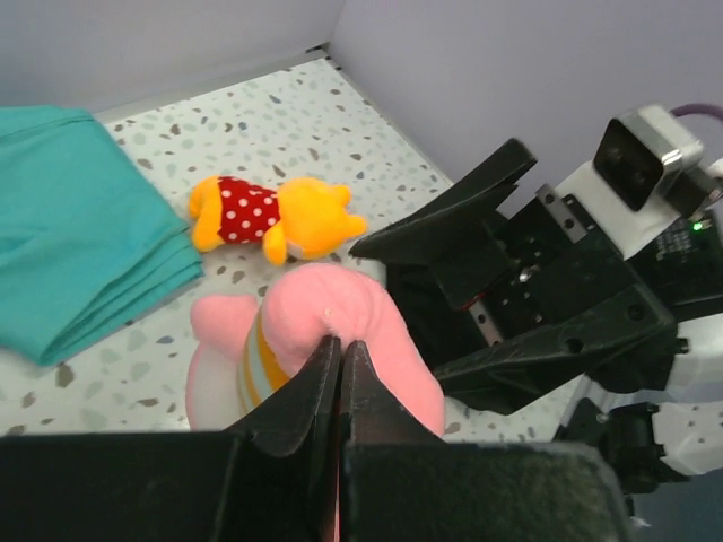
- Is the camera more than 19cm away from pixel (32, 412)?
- Yes.
